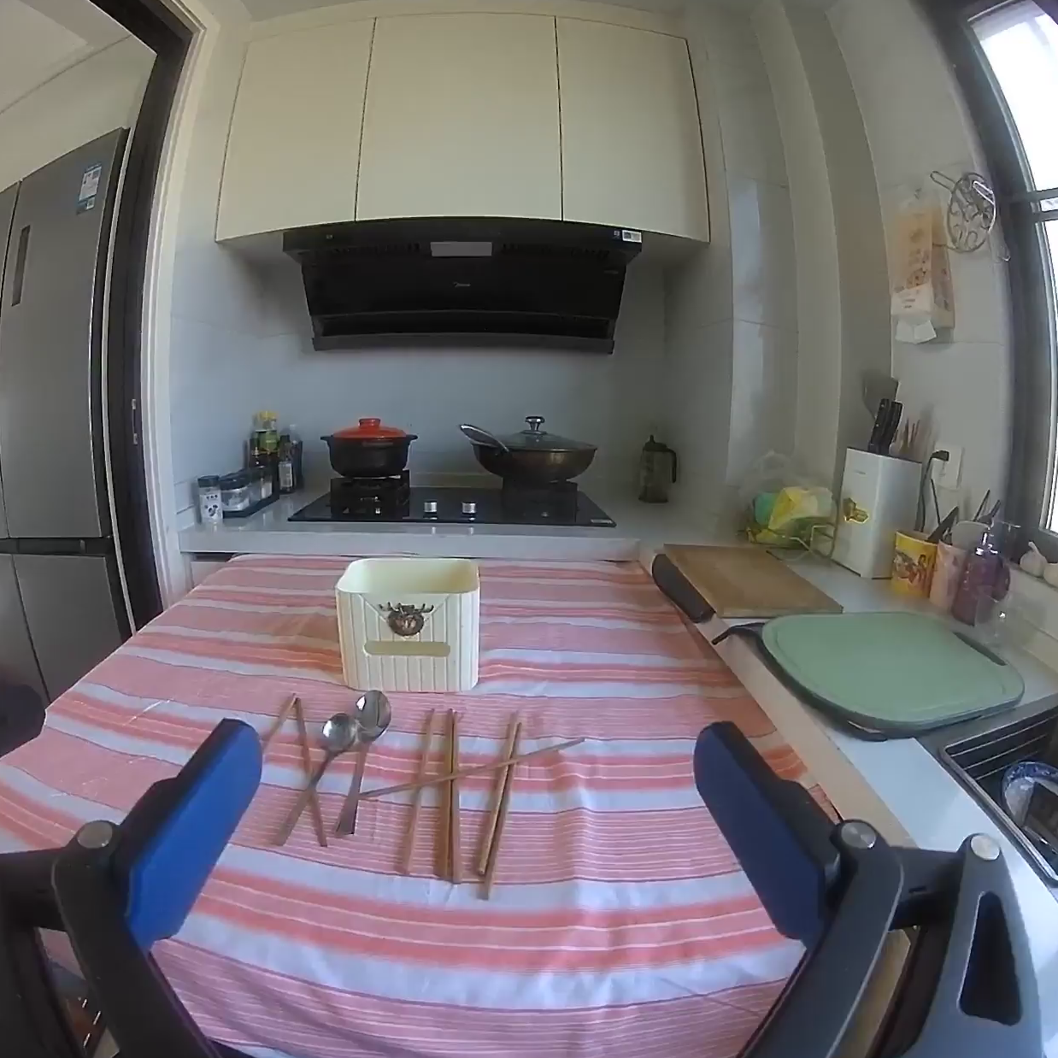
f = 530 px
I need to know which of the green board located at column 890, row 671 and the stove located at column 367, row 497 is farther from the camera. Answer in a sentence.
From the camera's viewpoint, the farther of the green board located at column 890, row 671 and the stove located at column 367, row 497 is the stove.
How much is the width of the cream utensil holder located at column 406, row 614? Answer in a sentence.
The span of the cream utensil holder located at column 406, row 614 from edge to edge is 15.7 centimeters.
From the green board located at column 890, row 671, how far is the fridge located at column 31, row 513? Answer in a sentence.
The segment joining the green board located at column 890, row 671 and the fridge located at column 31, row 513 has a length of 176.6 centimeters.
